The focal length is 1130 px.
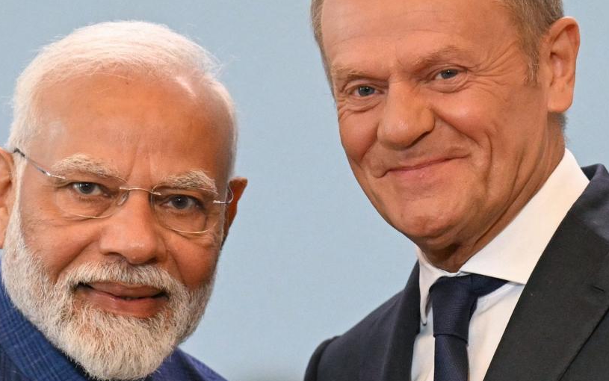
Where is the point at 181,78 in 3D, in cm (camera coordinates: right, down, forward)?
(-29, -26, 262)

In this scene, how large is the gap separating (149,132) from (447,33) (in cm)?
69

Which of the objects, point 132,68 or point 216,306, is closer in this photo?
point 132,68

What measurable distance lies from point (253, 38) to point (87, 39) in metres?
0.83

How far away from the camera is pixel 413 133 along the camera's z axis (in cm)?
228

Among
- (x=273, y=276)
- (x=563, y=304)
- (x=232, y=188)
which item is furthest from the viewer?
(x=273, y=276)

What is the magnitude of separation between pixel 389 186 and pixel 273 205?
3.28ft

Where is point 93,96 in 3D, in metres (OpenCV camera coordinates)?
(-0.47, -0.21, 2.53)

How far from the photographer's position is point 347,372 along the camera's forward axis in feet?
9.19

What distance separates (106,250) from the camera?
245 centimetres

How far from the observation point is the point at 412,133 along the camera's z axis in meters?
2.28

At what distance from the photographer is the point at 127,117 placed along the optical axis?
2493 mm

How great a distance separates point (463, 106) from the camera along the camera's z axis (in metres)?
2.29

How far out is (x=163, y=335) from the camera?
258cm

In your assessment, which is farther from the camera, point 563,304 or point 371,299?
point 371,299

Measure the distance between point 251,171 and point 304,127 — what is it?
21 cm

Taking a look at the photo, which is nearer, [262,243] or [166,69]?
[166,69]

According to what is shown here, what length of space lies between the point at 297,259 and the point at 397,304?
665mm

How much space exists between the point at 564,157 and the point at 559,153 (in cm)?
2

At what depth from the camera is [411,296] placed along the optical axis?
8.71ft

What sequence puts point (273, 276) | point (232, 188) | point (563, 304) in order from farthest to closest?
point (273, 276)
point (232, 188)
point (563, 304)

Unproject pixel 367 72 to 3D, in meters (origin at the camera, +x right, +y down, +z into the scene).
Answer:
(0.13, -0.24, 2.31)

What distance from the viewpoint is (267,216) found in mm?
3355
